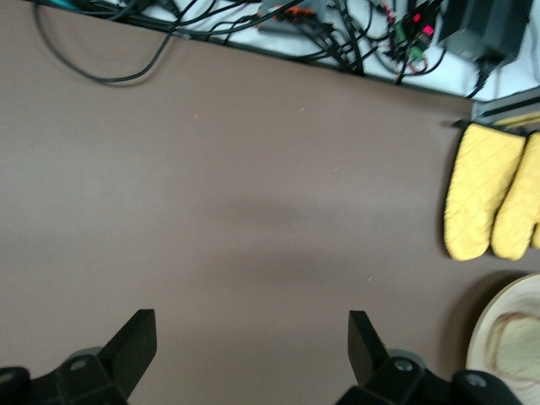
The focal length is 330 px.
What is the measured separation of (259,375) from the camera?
47.4 centimetres

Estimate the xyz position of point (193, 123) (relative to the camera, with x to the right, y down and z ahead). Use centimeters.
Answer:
(-10.8, -11.3, 44.8)

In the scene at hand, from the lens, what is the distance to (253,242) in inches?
18.47

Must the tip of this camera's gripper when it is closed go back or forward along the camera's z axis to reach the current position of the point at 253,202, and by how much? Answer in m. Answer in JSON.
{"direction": "forward", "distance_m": 0.305}

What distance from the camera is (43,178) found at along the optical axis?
15.87 inches

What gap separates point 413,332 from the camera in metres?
0.543

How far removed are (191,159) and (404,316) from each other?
420 mm

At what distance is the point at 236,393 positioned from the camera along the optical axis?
46.5 cm

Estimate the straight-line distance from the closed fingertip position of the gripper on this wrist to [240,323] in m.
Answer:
0.321

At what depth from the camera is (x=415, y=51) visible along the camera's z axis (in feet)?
1.726

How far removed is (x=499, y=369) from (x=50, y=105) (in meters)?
0.832

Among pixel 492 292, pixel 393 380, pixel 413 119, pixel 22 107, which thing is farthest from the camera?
pixel 492 292

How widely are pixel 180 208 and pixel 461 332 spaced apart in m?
0.518

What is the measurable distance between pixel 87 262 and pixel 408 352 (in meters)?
0.510

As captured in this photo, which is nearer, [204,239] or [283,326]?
[204,239]

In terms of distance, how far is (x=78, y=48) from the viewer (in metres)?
0.411

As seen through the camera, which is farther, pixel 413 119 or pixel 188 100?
pixel 413 119

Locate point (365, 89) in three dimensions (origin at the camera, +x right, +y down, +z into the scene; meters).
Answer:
(0.146, -0.184, 0.513)

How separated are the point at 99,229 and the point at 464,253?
1.845 ft

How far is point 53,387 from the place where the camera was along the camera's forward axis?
99mm

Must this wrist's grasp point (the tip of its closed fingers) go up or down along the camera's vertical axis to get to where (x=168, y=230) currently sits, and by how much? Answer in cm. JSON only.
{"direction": "up", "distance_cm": 2.9}

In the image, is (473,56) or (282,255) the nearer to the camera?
(282,255)

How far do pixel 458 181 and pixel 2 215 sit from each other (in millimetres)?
656

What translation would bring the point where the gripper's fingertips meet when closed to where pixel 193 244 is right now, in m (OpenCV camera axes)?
(-0.098, -0.010, 0.284)

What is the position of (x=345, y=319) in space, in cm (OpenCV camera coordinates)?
(11.4, 17.7, 50.9)

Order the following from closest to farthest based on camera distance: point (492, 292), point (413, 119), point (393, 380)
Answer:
point (393, 380) → point (413, 119) → point (492, 292)

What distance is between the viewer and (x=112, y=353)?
0.115m
